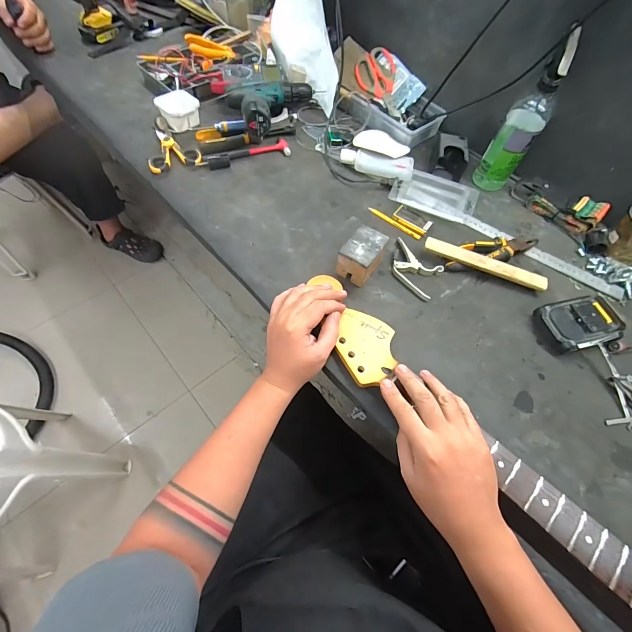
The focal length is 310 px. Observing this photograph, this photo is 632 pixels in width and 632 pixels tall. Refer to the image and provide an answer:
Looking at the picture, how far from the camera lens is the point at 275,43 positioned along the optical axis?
2.664 feet

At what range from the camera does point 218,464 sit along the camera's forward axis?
1.264ft

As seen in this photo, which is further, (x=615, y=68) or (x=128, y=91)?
(x=128, y=91)

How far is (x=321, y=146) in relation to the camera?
2.218ft

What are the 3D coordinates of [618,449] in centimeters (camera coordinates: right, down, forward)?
(38.7, 17.1, 40.0)

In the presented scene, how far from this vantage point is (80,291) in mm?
1344

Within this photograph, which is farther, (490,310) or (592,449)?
(490,310)

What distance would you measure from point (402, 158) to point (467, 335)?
376 millimetres

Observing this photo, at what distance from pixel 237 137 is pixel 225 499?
644 mm

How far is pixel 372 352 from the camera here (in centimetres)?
43.5

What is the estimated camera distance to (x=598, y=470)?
1.273ft

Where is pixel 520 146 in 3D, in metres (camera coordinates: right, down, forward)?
(0.365, -0.301, 0.557)

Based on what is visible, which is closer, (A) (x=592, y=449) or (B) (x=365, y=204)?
(A) (x=592, y=449)

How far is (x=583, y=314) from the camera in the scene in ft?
1.484

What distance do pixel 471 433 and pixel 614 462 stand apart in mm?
214

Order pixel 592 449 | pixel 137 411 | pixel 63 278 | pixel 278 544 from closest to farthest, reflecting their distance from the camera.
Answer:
1. pixel 592 449
2. pixel 278 544
3. pixel 137 411
4. pixel 63 278

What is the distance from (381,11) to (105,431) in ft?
4.628

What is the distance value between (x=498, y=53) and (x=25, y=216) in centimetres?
198.0

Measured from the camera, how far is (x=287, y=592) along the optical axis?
33.4 centimetres

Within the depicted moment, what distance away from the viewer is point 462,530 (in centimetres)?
31.5

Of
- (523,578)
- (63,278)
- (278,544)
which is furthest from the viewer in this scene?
(63,278)

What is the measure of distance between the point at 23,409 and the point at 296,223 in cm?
111.7

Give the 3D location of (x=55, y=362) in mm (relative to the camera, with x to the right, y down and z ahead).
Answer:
(-965, 174, 1160)
